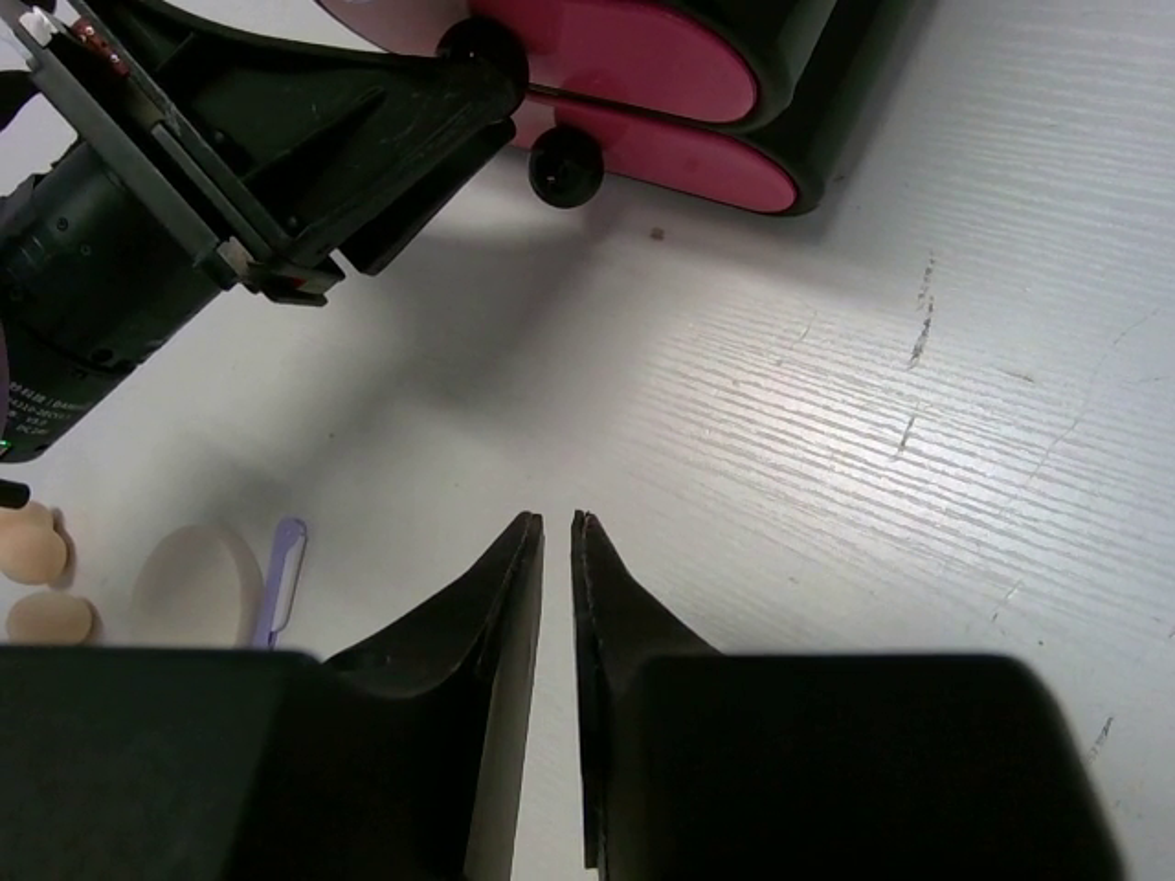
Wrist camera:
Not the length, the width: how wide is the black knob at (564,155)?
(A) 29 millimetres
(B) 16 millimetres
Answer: A
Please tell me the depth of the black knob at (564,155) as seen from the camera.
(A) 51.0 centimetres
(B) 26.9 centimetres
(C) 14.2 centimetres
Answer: B
